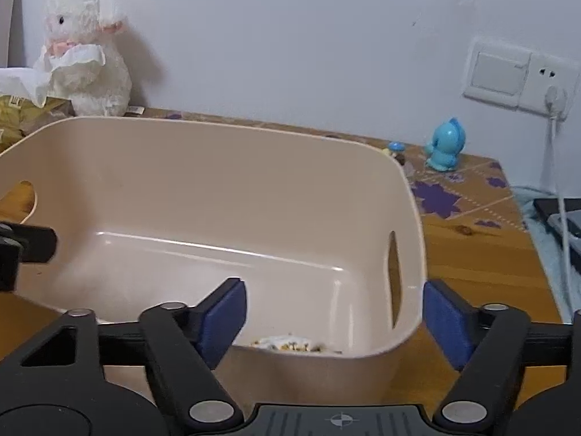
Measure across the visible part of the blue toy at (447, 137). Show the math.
Real span ~ 7.5 cm
Edge pixels: (435, 170), (455, 118)
Apparent span = sqrt((455 - 435)**2 + (170 - 118)**2) = 56 px
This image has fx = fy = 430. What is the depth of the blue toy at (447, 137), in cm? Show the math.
Distance from the camera = focal length * real span / apparent span = 430 * 7.5 / 56 = 57.6 cm
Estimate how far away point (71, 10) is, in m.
0.49
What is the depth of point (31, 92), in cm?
45.5
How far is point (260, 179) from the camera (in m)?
0.35
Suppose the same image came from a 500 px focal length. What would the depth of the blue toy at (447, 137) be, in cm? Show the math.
Distance from the camera = focal length * real span / apparent span = 500 * 7.5 / 56 = 67.0 cm
